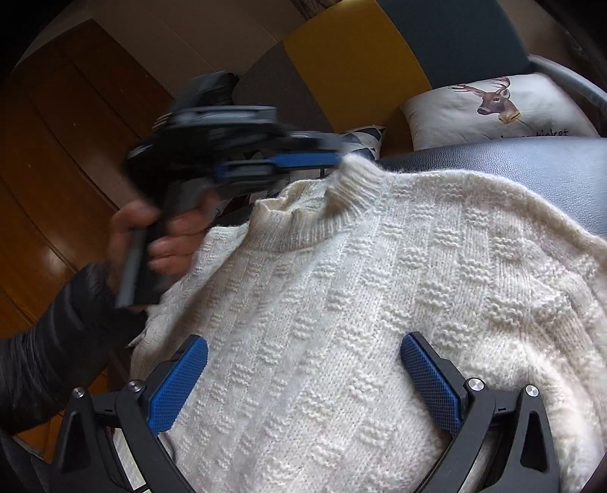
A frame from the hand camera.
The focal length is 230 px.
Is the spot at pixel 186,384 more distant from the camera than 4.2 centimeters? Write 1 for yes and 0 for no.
1
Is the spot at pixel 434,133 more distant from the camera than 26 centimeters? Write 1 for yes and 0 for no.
1
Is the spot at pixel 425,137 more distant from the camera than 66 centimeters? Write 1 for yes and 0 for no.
0
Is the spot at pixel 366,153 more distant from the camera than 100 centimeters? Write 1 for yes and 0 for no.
0
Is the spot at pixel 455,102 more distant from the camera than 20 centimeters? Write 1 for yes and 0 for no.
1
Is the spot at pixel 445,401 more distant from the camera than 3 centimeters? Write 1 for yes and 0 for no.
1
